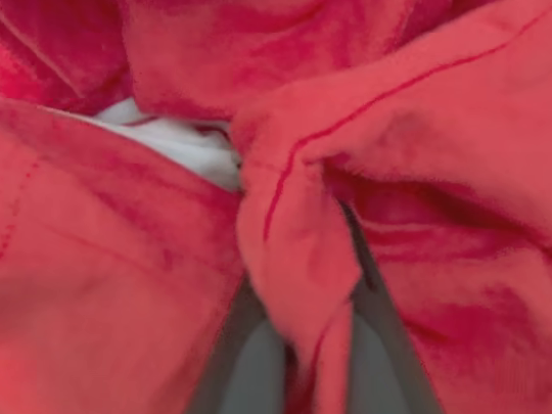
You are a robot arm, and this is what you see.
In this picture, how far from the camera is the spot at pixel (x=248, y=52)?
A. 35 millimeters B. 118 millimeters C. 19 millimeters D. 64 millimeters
B
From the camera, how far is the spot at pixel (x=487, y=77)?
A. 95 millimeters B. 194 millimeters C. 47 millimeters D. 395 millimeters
A
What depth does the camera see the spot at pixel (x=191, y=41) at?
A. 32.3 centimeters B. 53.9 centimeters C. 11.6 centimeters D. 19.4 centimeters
C
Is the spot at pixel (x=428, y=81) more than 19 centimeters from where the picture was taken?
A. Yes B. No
B
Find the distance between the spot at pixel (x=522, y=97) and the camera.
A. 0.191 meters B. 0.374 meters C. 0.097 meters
C
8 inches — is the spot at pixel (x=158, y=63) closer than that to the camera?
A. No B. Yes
B
